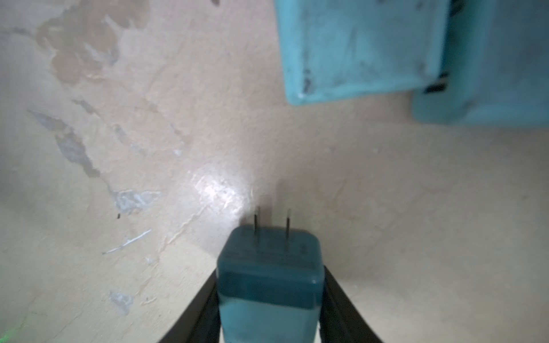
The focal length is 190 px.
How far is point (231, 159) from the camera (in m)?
0.090
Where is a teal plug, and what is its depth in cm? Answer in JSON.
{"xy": [268, 276], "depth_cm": 7.1}
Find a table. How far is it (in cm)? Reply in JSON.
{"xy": [119, 148], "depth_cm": 9.7}
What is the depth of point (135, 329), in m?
0.131
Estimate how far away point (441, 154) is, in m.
0.076
